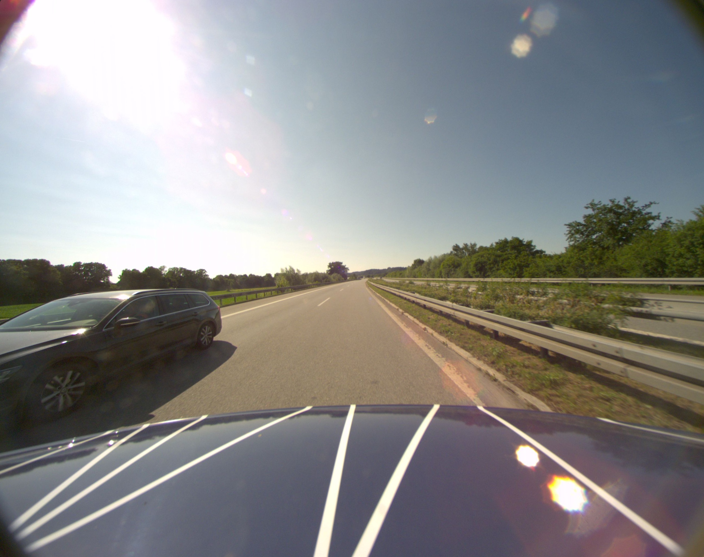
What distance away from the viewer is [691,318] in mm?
3266

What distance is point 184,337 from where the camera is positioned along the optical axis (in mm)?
4907

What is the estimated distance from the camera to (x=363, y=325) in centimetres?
861

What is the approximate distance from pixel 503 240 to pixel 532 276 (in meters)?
54.3

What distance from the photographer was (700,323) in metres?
3.17

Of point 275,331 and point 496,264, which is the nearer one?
point 275,331

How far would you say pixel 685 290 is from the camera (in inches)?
540

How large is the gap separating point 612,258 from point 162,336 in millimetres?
29066

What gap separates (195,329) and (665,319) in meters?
8.05

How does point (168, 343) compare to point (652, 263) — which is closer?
point (168, 343)

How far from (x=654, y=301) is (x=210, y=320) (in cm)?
1666

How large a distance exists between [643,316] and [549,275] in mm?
24348

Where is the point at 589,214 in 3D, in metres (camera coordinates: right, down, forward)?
(31.22, -8.80, 32.74)

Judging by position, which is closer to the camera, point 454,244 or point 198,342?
point 198,342

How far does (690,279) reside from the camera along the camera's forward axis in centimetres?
1401

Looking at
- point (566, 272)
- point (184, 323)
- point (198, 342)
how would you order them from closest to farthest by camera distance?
point (184, 323)
point (198, 342)
point (566, 272)

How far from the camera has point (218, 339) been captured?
631cm

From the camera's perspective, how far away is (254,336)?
755 centimetres

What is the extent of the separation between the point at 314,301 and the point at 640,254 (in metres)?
22.2

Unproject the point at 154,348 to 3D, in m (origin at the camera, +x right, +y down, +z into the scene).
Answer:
(-3.39, 1.14, 4.22)

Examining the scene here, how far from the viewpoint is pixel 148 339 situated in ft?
13.4

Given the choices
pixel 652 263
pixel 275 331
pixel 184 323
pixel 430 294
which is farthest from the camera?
pixel 652 263

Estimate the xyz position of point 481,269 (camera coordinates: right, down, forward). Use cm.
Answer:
(1949, -174, 3753)
